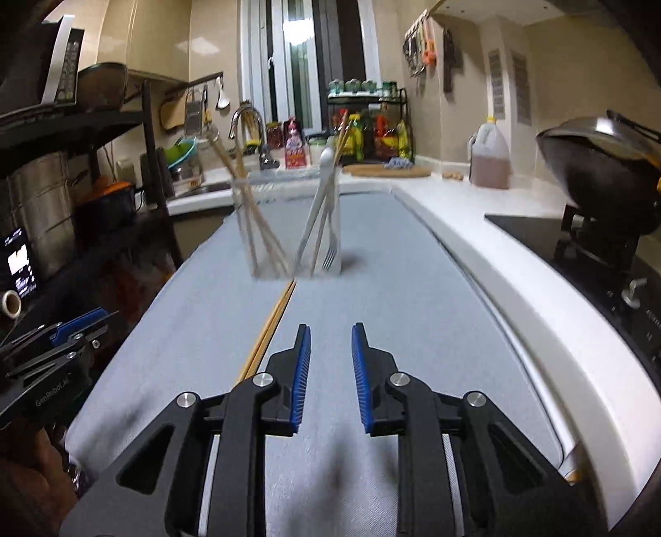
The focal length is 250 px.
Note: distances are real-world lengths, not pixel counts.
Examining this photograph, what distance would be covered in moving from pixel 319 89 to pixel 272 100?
276 mm

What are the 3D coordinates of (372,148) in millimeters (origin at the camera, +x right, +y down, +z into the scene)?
(204, -597, 1130)

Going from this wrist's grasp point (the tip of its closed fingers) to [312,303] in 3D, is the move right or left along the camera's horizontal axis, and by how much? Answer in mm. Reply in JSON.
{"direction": "left", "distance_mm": 24}

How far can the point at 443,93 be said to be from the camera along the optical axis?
0.693m

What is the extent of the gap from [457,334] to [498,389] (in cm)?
8.0

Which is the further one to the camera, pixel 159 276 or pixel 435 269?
pixel 159 276

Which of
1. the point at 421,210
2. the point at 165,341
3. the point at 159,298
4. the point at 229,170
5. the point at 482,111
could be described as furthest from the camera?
the point at 482,111

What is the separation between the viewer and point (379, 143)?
1078 millimetres

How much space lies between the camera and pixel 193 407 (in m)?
0.061

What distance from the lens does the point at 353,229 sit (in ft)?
1.727

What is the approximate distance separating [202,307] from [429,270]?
332 mm

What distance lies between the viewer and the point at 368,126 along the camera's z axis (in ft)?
3.607

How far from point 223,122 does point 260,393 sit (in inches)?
58.34

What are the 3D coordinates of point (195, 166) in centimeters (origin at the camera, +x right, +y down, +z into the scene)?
(-73.0, -56.3, 114.7)

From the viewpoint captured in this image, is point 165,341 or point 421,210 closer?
point 165,341

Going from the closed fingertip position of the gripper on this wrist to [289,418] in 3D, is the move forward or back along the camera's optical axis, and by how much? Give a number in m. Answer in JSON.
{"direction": "back", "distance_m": 0.065}

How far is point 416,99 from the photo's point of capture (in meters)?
0.920

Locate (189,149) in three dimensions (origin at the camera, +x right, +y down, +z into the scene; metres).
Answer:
(-0.717, -0.618, 1.043)

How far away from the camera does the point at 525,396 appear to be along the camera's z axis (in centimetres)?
15.7

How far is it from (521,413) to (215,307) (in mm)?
374

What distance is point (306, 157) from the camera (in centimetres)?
122.7

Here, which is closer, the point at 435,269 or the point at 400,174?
the point at 435,269

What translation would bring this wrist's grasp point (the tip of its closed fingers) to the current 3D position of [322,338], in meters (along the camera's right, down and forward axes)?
(-0.010, 0.035, 0.133)

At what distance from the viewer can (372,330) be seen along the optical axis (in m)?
0.266

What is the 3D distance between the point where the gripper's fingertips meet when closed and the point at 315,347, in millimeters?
130

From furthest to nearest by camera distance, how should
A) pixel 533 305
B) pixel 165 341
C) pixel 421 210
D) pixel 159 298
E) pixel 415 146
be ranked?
pixel 415 146, pixel 421 210, pixel 159 298, pixel 165 341, pixel 533 305

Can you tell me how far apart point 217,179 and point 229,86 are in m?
0.554
